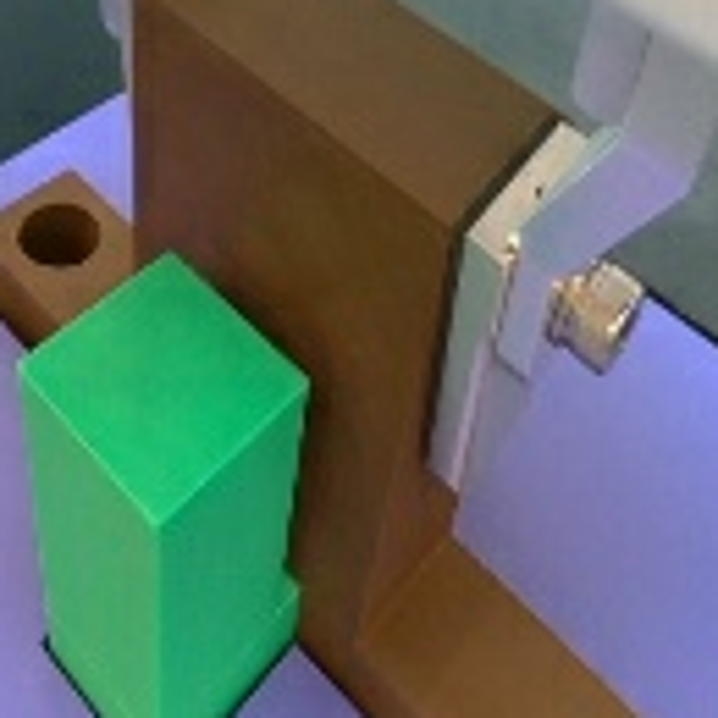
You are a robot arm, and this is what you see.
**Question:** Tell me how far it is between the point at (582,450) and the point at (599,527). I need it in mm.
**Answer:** 17 mm

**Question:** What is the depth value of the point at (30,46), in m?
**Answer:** 0.31 m

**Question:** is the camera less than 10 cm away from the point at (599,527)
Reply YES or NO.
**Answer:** NO

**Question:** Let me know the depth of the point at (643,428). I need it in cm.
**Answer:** 21 cm

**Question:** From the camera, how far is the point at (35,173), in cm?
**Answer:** 23 cm

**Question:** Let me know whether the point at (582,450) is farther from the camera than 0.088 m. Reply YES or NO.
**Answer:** YES

